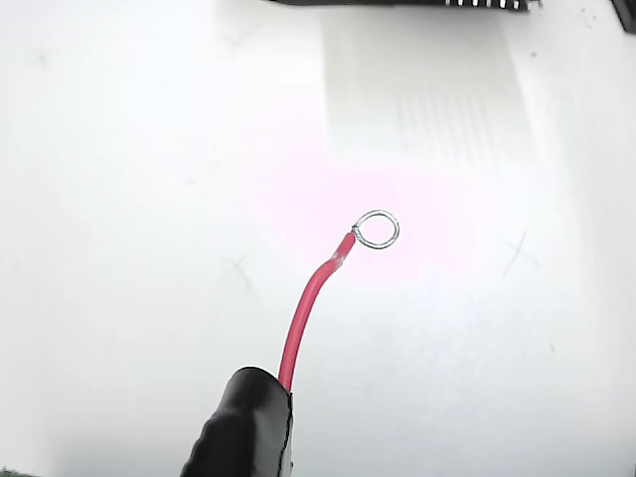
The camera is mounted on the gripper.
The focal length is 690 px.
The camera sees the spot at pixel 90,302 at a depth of 10 in.
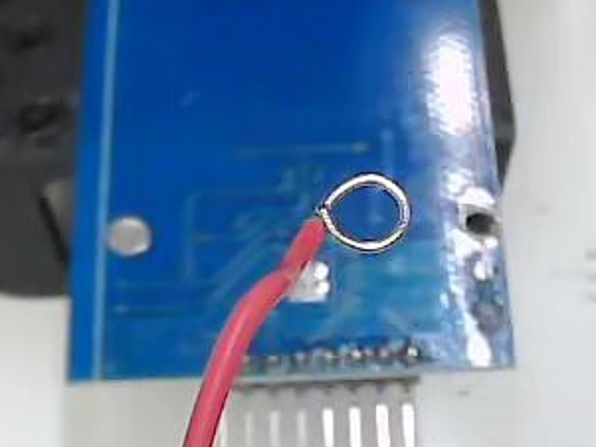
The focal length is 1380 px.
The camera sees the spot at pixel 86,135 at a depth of 11 in.
